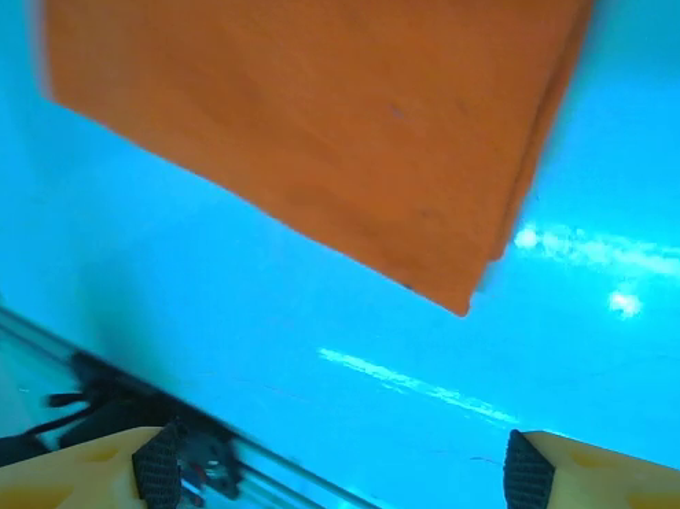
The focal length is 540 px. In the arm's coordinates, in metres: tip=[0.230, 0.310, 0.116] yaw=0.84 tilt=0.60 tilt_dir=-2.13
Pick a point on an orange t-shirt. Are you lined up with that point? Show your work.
Orange t-shirt: at (312, 113)
Spot straight below the gripper: (538, 214)
Gap right in the picture ≈ -0.087 m
Gap up in the picture ≈ 0.017 m
Picture right, in the arm's axes = (cos(yaw), sin(yaw)) = (cos(0.84), sin(0.84)) = (0.667, 0.745)
Picture up, in the arm's axes = (-sin(yaw), cos(yaw)) = (-0.745, 0.667)
Move = gap right * picture right + gap up * picture up = -0.087 * (0.667, 0.745) + 0.017 * (-0.745, 0.667) = (-0.071, -0.053) m
Goal = tip + move = (0.230, 0.310) + (-0.071, -0.053) = (0.159, 0.257) m
Length of the move = sqrt((-0.071)^2 + (-0.053)^2) = 0.089 m
Lined up (within 0.02 m)? 0.089 >= 0.02, so no
